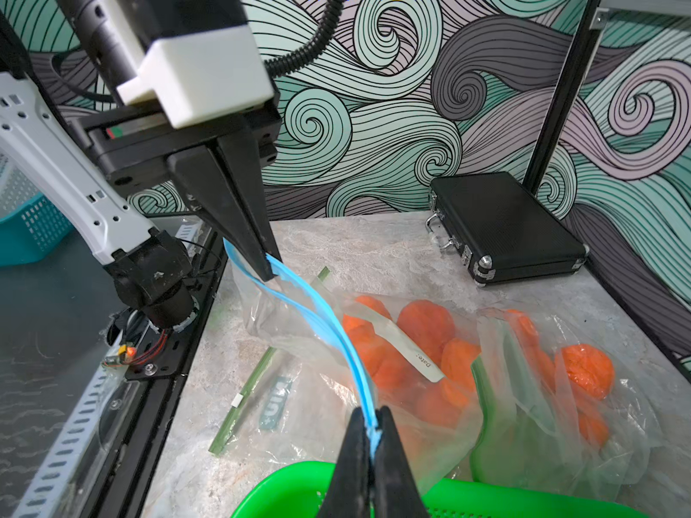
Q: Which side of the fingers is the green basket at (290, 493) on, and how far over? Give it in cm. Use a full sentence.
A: In the left-right direction, the green basket at (290, 493) is displaced from the claw by 6.9 cm to the left.
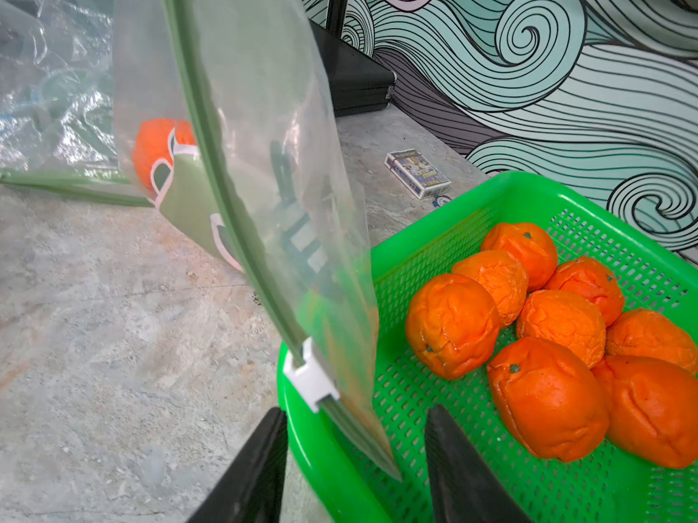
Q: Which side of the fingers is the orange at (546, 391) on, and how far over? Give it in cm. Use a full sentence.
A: In the left-right direction, the orange at (546, 391) is displaced from the claw by 13.4 cm to the right.
